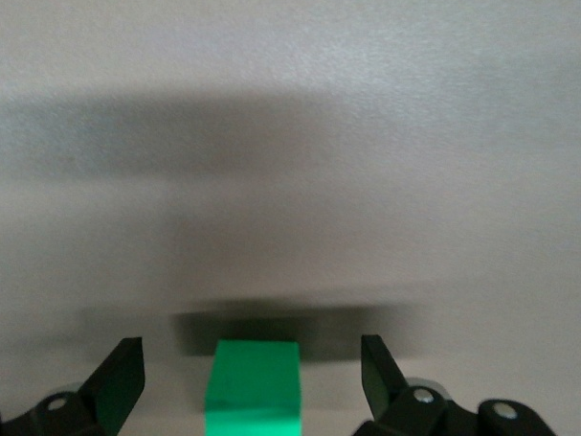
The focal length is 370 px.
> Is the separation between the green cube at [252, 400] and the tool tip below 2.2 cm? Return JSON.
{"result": false}
